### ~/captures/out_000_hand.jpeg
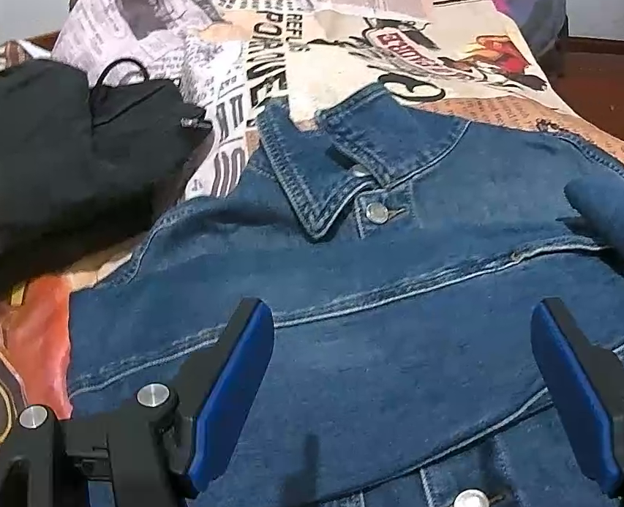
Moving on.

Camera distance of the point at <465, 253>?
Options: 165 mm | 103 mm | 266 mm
266 mm

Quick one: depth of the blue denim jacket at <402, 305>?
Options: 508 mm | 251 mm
251 mm

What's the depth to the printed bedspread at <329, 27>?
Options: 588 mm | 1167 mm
588 mm

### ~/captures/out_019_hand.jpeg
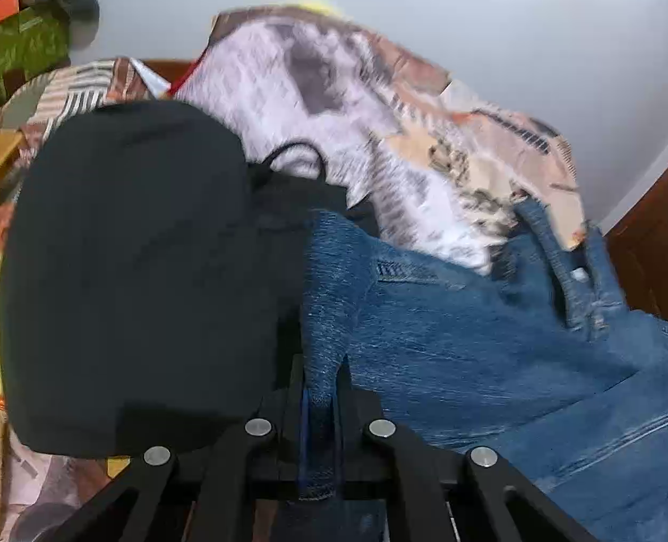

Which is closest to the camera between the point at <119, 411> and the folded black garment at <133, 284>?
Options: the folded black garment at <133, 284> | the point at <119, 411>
the point at <119, 411>

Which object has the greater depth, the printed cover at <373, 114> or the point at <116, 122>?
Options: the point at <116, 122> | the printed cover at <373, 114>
the printed cover at <373, 114>

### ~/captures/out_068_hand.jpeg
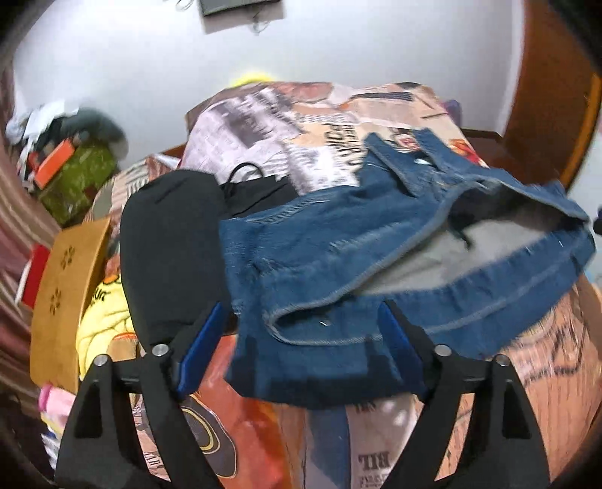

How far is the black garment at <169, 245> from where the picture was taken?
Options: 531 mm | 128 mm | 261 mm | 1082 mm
261 mm

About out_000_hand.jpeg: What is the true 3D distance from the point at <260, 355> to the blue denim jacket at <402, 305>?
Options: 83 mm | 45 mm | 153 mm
153 mm

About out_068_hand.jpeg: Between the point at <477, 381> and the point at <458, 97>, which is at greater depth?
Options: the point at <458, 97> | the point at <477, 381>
the point at <458, 97>

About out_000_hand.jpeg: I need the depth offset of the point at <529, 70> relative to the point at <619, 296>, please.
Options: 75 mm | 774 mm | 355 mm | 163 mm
355 mm

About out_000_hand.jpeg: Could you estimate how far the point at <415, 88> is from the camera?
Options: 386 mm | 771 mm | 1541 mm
386 mm

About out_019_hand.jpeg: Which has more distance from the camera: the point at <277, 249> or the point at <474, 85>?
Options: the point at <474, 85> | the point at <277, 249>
the point at <474, 85>

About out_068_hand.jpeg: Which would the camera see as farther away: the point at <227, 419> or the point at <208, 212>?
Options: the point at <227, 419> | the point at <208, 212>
the point at <208, 212>

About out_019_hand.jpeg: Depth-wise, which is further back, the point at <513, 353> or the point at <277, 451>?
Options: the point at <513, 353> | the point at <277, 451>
the point at <513, 353>

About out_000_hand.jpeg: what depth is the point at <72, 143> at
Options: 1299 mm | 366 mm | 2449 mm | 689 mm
366 mm

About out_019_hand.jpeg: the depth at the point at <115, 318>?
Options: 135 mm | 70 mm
135 mm

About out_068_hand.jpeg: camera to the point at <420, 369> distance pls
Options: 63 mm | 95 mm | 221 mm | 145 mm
63 mm

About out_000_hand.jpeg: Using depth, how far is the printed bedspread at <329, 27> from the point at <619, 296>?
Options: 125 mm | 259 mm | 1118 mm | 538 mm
538 mm

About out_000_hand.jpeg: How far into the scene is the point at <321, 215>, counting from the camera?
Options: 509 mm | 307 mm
307 mm

